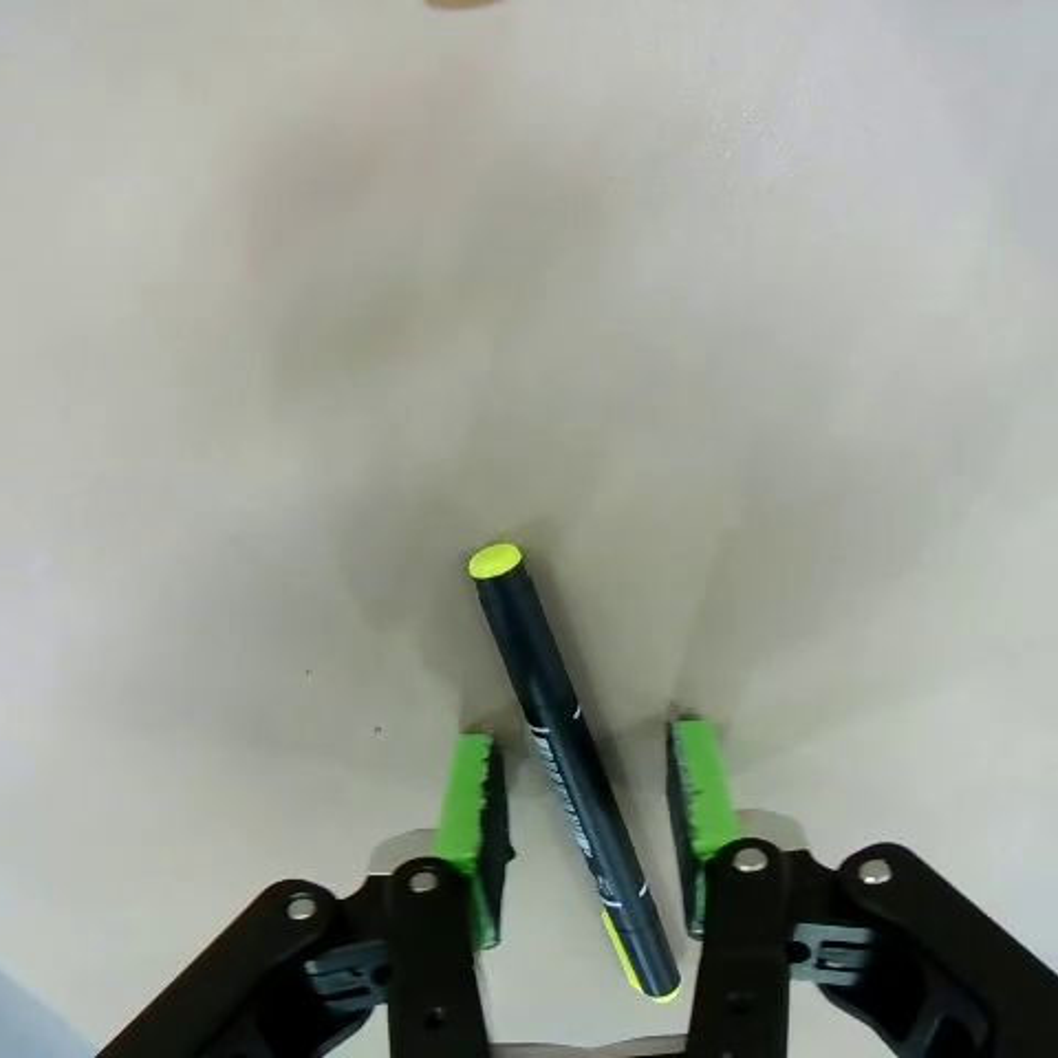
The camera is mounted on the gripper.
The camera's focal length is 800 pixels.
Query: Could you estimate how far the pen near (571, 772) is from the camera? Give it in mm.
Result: The pen near (571, 772) sits about 149 mm away.
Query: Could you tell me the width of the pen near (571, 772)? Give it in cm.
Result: Approximately 1.1 cm.
